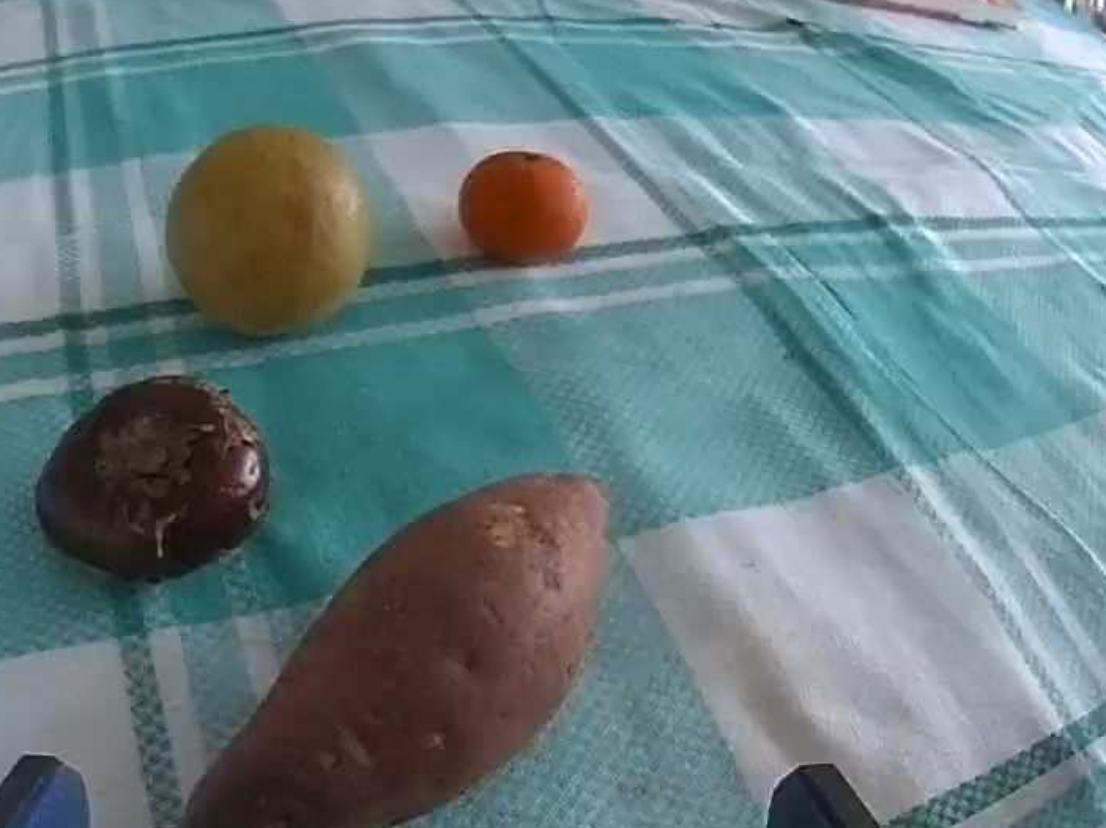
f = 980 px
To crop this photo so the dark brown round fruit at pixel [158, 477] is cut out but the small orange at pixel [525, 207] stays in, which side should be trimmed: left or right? left
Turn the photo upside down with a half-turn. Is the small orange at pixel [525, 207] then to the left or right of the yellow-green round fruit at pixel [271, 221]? left
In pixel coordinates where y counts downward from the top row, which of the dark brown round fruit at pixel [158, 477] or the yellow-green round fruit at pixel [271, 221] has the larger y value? the dark brown round fruit
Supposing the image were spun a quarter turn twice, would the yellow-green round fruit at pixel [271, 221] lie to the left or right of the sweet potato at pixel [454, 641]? right
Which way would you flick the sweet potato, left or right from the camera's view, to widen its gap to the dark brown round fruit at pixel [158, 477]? right
